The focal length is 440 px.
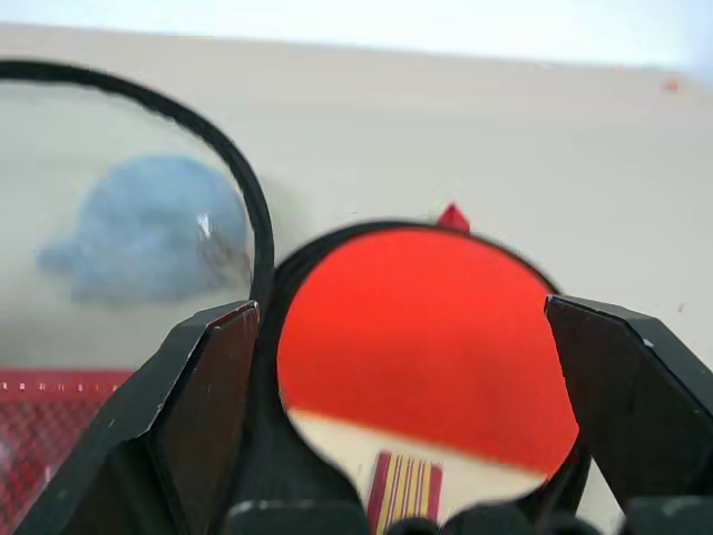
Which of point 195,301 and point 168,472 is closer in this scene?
point 168,472

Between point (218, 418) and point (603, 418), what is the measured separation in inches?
2.74

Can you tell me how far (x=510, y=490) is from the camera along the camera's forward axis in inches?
6.46

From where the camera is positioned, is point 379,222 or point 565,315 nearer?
point 565,315

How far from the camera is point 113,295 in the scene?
0.236m

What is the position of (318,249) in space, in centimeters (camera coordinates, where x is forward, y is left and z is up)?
(26.0, 1.9, 1.1)

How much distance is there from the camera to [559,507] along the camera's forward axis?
0.164m

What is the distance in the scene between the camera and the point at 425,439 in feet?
0.581

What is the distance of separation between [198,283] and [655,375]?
0.697 ft

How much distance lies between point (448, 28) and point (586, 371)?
0.616 metres

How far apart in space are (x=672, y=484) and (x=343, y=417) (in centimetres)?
13.4

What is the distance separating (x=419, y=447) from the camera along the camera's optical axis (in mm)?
175

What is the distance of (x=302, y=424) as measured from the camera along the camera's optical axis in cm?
18.2

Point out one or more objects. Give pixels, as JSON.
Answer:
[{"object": "blue fluffy ball", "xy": [149, 240]}]

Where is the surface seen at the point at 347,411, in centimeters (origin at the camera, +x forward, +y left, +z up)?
(18.6, 0.2, -6.1)

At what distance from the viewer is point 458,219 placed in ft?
0.965

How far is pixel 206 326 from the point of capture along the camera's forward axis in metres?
0.077

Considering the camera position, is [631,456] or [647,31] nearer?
[631,456]
